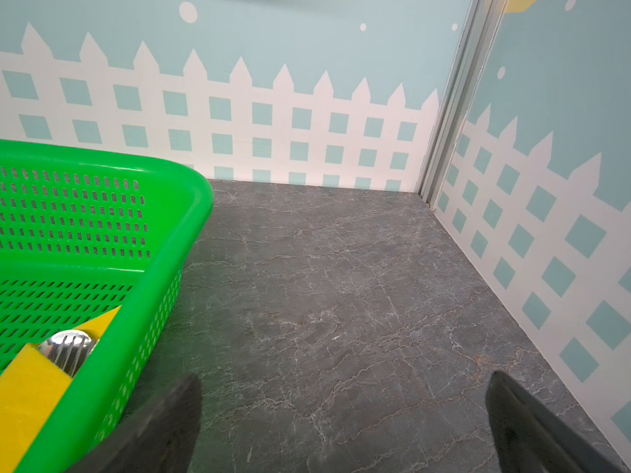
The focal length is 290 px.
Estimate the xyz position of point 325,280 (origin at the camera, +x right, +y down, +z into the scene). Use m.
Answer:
(0.012, 0.042, 0.310)

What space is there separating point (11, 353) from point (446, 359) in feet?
1.05

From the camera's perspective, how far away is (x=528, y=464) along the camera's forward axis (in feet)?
0.25

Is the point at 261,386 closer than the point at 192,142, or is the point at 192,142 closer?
the point at 261,386

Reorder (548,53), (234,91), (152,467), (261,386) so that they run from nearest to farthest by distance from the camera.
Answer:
1. (152,467)
2. (261,386)
3. (548,53)
4. (234,91)

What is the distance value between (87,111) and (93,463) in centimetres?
49.5

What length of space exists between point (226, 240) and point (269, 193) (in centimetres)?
12.0

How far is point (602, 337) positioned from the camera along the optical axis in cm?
25.1

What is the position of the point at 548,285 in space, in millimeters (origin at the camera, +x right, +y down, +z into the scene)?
(262, 52, 306)

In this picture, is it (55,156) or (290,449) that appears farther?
(55,156)

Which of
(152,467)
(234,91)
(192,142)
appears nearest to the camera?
(152,467)

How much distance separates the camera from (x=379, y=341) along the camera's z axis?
257mm

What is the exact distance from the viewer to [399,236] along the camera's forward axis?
1.283ft

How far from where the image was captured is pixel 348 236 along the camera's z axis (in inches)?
14.87

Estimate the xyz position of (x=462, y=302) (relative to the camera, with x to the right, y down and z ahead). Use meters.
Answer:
(0.160, 0.066, 0.306)

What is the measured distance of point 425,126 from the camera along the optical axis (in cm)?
48.3

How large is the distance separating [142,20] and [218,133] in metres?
0.15

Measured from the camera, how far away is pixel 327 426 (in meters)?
0.20

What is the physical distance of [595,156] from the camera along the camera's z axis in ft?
0.84

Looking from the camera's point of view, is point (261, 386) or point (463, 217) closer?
point (261, 386)

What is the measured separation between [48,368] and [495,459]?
28.3 cm

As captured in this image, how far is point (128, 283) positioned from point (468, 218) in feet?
1.47

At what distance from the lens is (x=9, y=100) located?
417mm
